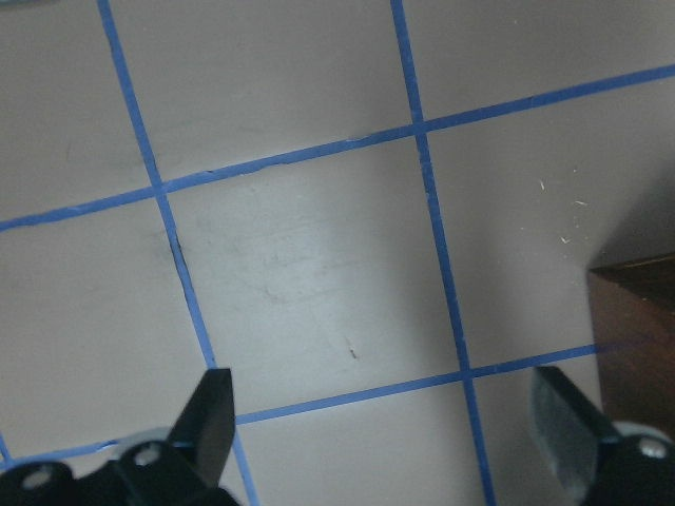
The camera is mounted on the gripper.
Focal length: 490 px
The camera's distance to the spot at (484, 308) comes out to 45 cm.
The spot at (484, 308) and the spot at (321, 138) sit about 21 cm from each other.
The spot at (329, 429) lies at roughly 47 cm from the camera.
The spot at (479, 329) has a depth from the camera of 45 cm.
